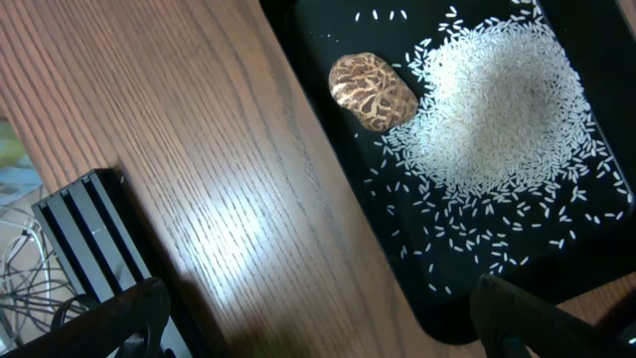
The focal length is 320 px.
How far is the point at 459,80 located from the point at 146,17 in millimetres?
243

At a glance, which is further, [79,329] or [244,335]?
[244,335]

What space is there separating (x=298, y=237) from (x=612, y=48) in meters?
0.239

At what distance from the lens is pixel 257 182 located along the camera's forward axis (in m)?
0.250

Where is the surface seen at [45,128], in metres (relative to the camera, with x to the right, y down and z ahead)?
(-0.224, -0.041, 0.260)

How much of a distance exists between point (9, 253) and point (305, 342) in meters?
1.287

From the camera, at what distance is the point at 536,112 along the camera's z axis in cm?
22.7

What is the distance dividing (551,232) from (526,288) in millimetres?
45

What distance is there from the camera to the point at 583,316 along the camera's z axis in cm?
23.6

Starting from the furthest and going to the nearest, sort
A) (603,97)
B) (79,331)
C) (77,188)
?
1. (77,188)
2. (603,97)
3. (79,331)

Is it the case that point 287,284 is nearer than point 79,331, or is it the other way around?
point 79,331

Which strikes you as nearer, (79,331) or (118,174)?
(79,331)

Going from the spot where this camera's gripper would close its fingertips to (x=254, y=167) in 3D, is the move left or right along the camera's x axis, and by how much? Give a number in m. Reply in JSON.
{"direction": "left", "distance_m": 0.049}

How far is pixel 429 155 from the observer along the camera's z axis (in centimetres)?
23.5

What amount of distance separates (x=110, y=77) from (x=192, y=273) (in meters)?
0.170

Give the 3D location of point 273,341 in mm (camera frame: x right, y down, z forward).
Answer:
(-37, 128, 254)

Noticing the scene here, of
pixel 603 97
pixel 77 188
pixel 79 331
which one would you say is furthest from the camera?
pixel 77 188

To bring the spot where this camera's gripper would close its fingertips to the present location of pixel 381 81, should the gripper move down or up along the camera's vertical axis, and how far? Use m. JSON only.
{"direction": "up", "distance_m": 0.099}

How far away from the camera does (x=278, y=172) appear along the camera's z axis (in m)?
0.248

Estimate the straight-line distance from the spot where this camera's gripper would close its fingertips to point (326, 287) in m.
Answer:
0.162

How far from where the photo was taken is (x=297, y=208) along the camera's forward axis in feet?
0.815

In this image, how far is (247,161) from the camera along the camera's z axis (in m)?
0.250

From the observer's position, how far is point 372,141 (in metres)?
0.238

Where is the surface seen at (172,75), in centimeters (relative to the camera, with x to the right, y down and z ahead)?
(-11.6, -8.1, 25.1)

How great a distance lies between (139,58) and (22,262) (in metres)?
1.209

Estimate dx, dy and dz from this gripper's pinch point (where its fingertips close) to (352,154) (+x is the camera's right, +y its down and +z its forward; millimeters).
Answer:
(25, -52, 144)

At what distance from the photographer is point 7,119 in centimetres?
27.9
